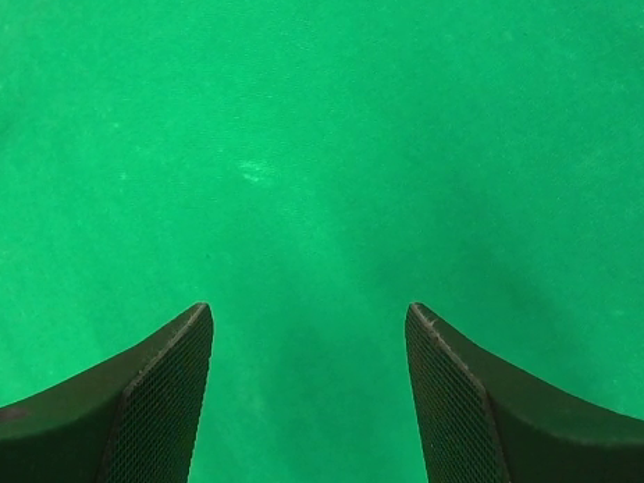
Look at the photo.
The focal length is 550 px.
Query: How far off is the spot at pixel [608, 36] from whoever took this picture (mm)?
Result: Roughly 196 mm.
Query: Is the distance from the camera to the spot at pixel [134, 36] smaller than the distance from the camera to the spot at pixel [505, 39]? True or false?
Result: False.
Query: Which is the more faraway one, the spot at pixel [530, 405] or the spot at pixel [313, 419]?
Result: The spot at pixel [313, 419].
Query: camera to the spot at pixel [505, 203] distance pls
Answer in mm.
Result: Roughly 207 mm.
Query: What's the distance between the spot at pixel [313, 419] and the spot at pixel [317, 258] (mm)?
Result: Roughly 68 mm.
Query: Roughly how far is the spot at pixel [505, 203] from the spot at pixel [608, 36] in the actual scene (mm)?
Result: Roughly 69 mm.
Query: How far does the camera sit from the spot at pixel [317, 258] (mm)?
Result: Roughly 229 mm.
